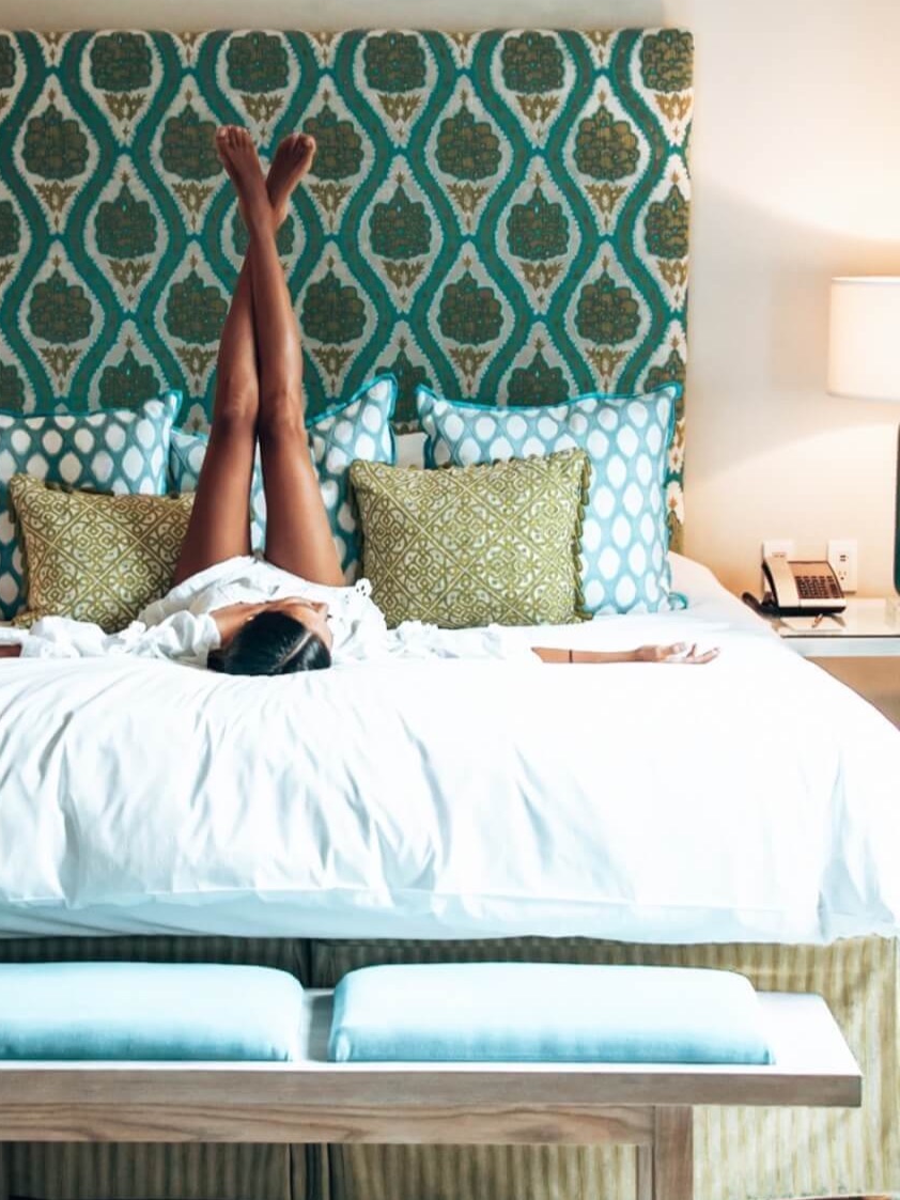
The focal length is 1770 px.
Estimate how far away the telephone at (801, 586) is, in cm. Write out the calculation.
Edges: (743, 596), (845, 602)
Physical span parallel to the image plane: about 23.0 cm
Apparent span = sqrt((845 - 743)^2 + (602 - 596)^2) = 102 px
Distance = focal length * physical span / apparent span = 1770 * 23.0 / 102 = 399.1 cm
